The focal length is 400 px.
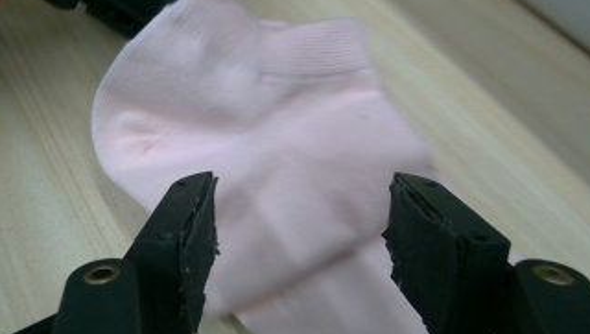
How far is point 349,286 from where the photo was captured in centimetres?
12.4

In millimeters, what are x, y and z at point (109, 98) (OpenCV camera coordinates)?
(-62, -23, 130)

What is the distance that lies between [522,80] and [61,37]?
0.618 feet

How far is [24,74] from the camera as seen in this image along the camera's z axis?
160 mm

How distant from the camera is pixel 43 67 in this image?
162 mm

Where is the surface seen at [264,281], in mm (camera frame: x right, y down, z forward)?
(-9, 35, 122)

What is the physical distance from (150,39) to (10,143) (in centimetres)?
7.3

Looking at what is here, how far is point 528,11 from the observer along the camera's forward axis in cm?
17.1

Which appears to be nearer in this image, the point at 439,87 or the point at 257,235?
the point at 257,235

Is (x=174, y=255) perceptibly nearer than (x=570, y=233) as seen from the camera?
Yes

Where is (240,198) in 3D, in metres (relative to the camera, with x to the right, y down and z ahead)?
(-0.017, 0.010, 0.123)

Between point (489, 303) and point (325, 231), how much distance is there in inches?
2.45

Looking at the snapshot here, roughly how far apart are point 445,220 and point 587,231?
8.7cm

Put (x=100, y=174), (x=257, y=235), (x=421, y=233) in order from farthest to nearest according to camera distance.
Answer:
(x=100, y=174) → (x=257, y=235) → (x=421, y=233)

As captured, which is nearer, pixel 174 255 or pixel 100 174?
pixel 174 255

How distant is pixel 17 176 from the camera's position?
0.460 feet

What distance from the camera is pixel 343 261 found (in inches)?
4.98

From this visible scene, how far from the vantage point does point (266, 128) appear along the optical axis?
0.14m

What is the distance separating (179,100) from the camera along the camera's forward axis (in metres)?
0.14

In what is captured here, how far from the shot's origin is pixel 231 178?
124 millimetres

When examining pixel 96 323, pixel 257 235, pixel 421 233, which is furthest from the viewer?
pixel 257 235

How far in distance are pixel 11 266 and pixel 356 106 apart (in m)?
0.13
